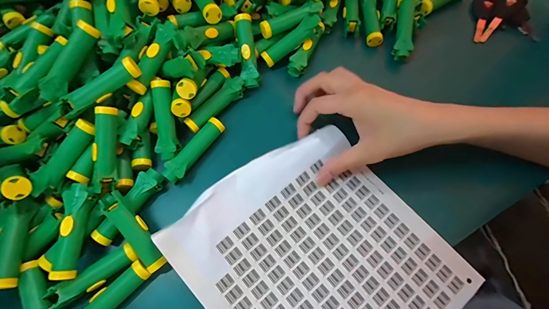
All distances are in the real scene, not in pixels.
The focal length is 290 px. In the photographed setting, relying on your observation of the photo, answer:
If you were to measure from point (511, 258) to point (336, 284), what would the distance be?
72.7 cm

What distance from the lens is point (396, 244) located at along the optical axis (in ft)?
0.919

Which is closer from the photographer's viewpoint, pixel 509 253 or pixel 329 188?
pixel 329 188

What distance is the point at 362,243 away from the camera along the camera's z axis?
280 millimetres

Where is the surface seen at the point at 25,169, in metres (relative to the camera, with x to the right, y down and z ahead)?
(-0.250, 0.015, 0.286)

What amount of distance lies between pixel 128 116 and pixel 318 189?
21.2 cm

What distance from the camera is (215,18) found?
31.2cm

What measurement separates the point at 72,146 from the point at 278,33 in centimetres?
25.5

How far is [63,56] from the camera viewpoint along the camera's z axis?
0.873ft

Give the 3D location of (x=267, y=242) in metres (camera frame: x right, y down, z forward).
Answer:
(-0.007, 0.085, 0.276)

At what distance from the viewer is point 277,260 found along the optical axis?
27.3 centimetres

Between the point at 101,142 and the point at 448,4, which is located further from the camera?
the point at 448,4

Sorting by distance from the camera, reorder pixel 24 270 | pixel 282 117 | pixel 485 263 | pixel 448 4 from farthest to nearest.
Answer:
pixel 485 263 > pixel 448 4 > pixel 282 117 > pixel 24 270

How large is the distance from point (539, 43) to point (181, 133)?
46.9cm

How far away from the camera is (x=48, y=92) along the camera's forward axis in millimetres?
264

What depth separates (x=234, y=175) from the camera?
0.916ft

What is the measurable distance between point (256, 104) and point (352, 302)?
0.234 m

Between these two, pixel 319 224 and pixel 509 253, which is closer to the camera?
pixel 319 224

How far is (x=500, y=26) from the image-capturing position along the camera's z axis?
1.242 ft

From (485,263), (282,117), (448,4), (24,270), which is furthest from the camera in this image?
(485,263)

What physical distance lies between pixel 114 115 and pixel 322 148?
0.686ft

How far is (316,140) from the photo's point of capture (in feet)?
0.996

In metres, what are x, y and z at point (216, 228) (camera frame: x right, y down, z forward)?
(-0.054, 0.069, 0.265)
